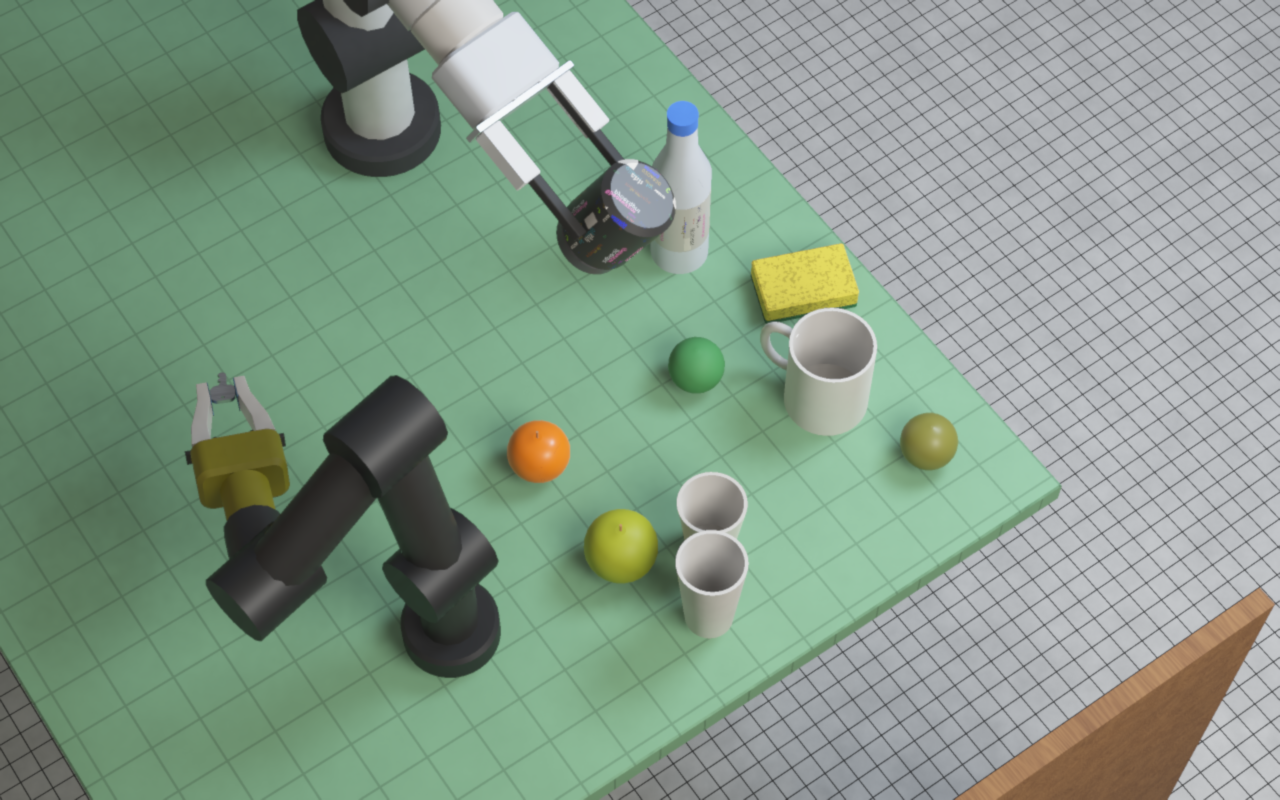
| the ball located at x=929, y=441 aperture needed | 0.05 m |
